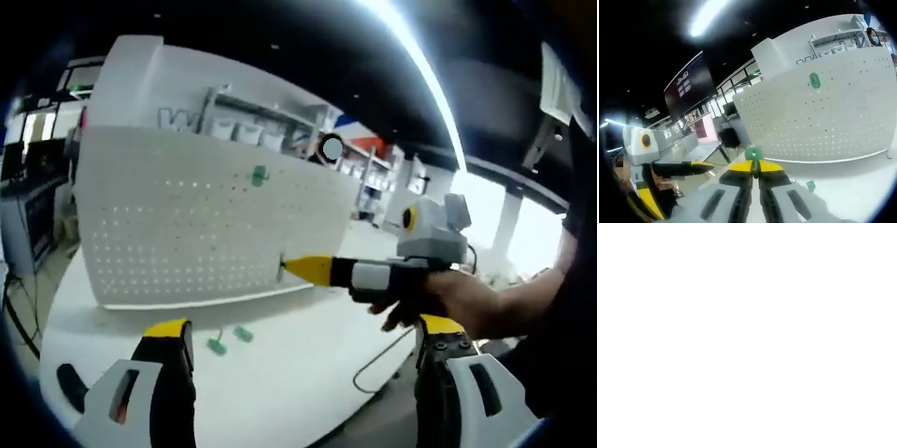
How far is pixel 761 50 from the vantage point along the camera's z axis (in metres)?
2.487

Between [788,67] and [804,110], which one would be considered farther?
[788,67]

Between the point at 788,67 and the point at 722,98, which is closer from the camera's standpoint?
the point at 788,67

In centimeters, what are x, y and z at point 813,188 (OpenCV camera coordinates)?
(19.1, 24.0, 20.5)

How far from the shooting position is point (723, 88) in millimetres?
5346

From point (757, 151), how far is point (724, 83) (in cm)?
553.7

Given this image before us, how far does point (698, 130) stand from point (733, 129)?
1.873 m

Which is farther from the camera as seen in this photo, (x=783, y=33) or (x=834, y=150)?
(x=783, y=33)

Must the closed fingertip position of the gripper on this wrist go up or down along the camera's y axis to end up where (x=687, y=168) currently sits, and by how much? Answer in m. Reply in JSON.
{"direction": "down", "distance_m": 0.052}

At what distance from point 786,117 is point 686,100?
672 mm

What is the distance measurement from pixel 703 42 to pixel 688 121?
4.079 meters

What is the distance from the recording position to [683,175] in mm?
128

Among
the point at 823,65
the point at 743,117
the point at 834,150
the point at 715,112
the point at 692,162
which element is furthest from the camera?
the point at 715,112

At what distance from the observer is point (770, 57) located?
2433 mm

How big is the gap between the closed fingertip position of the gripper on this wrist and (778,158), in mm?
363

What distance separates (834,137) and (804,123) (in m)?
0.123

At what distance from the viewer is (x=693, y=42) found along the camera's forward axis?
147.1 cm

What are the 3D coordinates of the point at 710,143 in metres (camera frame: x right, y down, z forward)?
(-0.344, 0.232, 0.703)

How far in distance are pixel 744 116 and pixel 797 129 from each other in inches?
9.75

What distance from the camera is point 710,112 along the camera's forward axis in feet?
2.205

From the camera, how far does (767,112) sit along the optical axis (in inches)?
14.86

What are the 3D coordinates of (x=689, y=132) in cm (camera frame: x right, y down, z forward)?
(-315.2, 87.8, 398.1)

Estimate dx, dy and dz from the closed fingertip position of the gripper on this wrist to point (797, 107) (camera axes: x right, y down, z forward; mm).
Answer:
(127, -78, 165)

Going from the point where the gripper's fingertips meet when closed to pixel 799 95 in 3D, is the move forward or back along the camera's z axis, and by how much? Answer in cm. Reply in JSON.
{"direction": "forward", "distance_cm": 15.0}

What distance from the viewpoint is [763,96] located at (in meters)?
0.362

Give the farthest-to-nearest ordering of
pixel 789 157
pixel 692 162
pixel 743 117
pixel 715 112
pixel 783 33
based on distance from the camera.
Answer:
1. pixel 715 112
2. pixel 783 33
3. pixel 743 117
4. pixel 789 157
5. pixel 692 162

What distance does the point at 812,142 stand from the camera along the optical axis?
0.299m
